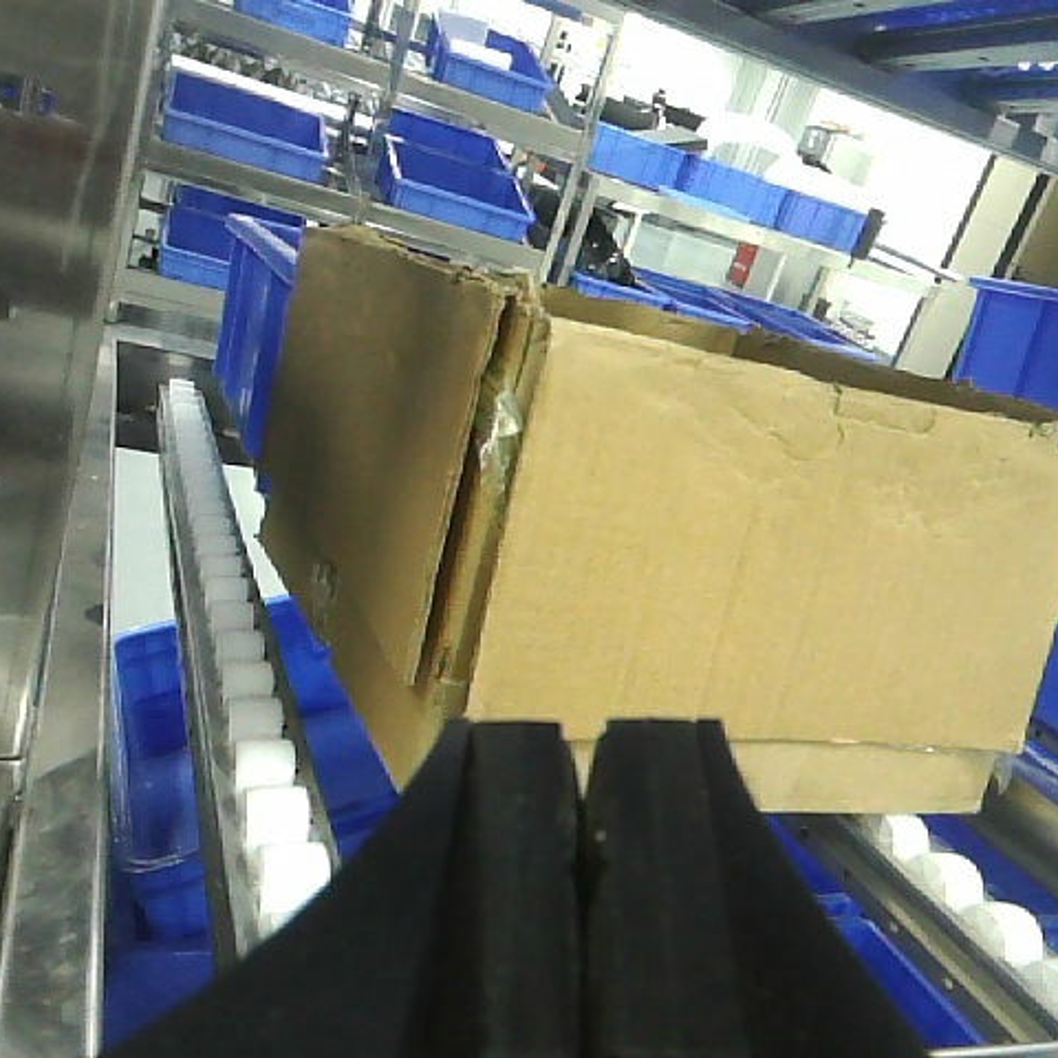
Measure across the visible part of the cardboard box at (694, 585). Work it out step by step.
True size ≈ 43.3 cm
Edges: (268, 476), (1041, 674)
Apparent size = √((1041 − 268)² + (674 − 476)²) = 798 px
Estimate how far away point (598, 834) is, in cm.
9.3
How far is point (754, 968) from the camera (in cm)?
7.6
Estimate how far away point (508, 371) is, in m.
0.397
